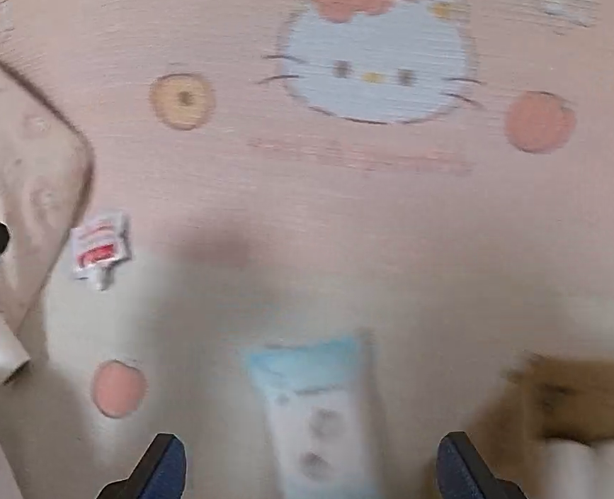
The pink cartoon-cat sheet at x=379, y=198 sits 42.0 cm from the camera.
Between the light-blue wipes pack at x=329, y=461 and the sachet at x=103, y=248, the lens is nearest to the light-blue wipes pack.
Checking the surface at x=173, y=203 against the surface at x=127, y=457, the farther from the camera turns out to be the surface at x=173, y=203.
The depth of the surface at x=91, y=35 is 38.5 cm.
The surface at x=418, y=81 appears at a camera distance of 39.9 cm.
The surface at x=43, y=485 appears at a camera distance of 29.4 cm.
